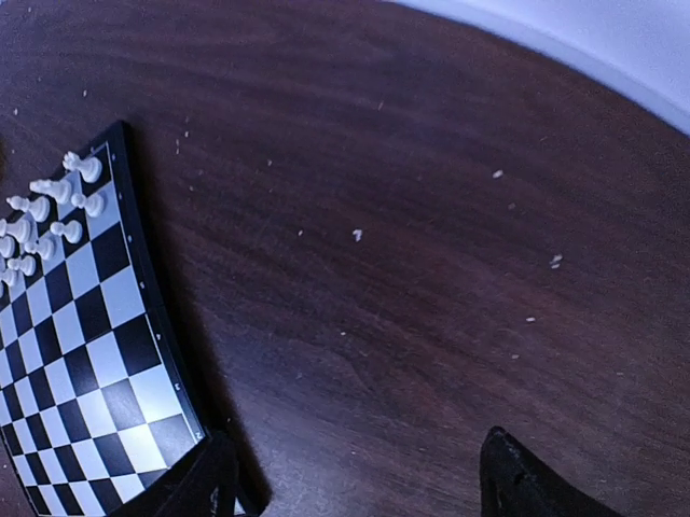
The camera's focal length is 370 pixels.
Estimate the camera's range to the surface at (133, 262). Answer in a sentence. From where the picture was taken, the surface at (133, 262) is about 20.1 cm away.
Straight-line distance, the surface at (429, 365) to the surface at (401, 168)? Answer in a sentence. Measured point to point, the surface at (429, 365) and the surface at (401, 168) are 10.9 cm apart.
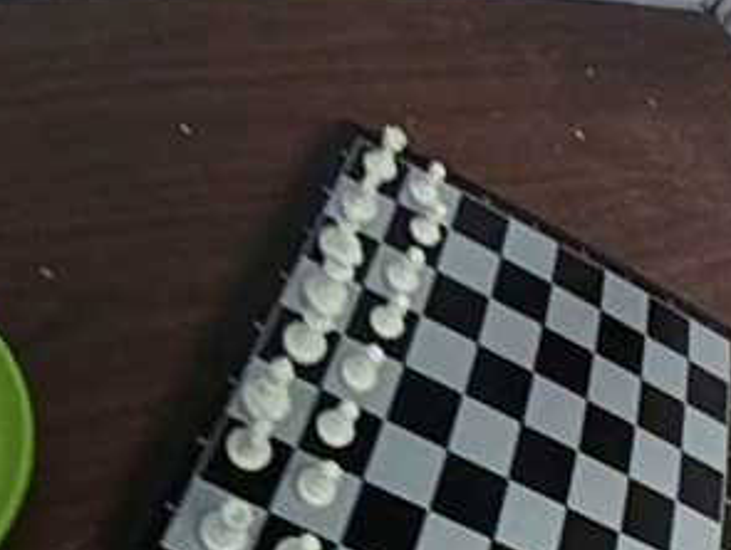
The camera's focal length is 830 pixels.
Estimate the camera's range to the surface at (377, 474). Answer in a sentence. From where the picture was taken, the surface at (377, 474) is about 34.6 cm away.
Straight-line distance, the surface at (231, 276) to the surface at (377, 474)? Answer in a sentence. Measured point to point, the surface at (231, 276) and the surface at (377, 474) are 12.2 cm apart.
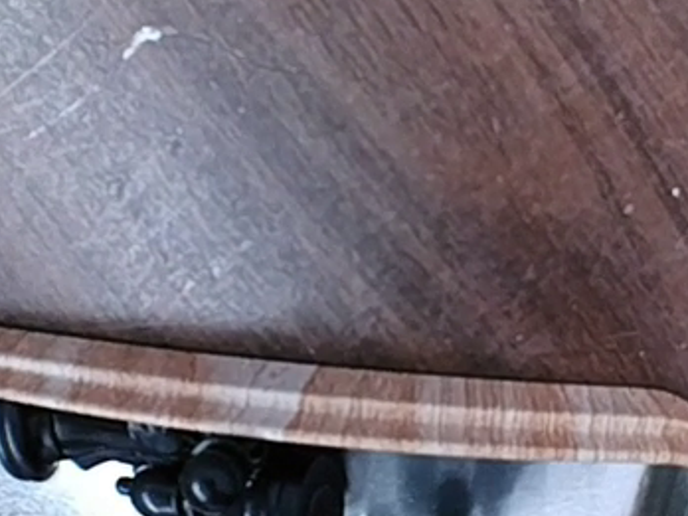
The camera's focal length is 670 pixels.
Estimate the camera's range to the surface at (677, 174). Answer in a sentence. From where the picture was taken, the surface at (677, 174) is about 8.1 cm away.
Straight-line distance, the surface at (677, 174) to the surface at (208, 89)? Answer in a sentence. Measured point to point, the surface at (677, 174) and the surface at (208, 89) are 6.4 cm apart.
